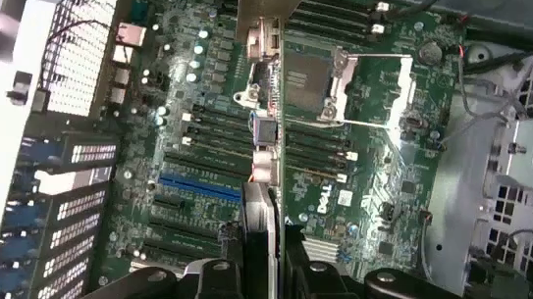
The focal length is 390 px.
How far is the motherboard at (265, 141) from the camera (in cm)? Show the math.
Actual size: about 30.3 cm
Edges: (105, 115), (435, 169)
Apparent size = sqrt((435 - 105)^2 + (169 - 115)^2) = 334 px
Depth = focal length * actual size / apparent size = 390 * 30.3 / 334 = 35.4 cm
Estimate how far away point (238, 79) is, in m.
0.36
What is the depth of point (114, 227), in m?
0.36
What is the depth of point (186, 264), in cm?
35.2
